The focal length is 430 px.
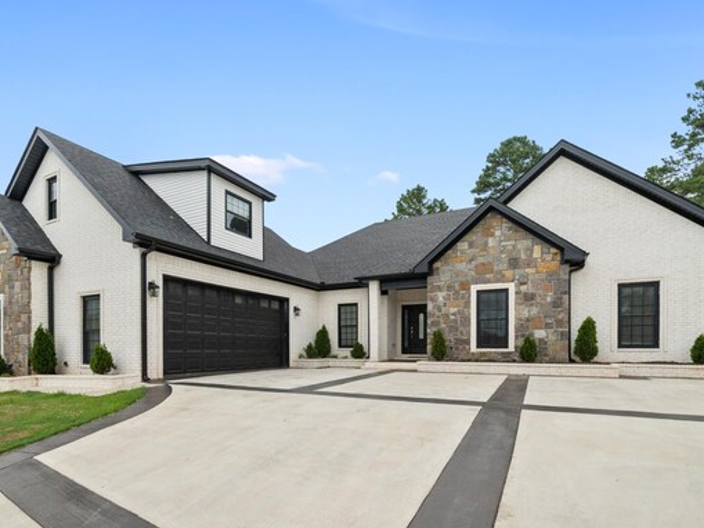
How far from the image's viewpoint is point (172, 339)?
35.7 ft

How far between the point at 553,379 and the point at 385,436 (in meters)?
7.04

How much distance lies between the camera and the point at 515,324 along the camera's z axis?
12523 mm

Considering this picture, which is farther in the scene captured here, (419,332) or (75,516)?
(419,332)

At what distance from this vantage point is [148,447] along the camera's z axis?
16.2 feet

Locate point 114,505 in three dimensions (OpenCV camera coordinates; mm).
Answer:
(-1996, 2025, 3478)

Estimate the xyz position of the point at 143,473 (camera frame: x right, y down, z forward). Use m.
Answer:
(-2.08, 2.08, 4.14)

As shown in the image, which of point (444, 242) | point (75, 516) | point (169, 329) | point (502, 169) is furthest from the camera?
point (502, 169)

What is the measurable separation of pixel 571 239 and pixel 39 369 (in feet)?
49.8

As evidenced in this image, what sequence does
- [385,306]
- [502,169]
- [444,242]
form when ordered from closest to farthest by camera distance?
[444,242], [385,306], [502,169]

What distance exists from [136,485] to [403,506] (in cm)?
245

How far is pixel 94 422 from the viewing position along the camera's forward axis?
20.5 feet

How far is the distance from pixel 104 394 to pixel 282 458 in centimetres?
618

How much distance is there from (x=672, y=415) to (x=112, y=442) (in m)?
7.54

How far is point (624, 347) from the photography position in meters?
12.4

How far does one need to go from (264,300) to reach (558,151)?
10.6 m

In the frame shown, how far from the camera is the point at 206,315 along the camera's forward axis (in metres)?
12.1

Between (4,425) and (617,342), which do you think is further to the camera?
(617,342)

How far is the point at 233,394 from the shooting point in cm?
812

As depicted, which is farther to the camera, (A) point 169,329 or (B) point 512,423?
(A) point 169,329

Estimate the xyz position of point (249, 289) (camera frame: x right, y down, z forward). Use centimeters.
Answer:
(-335, 84, 1388)

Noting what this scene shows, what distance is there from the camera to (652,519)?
313cm

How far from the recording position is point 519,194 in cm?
1443
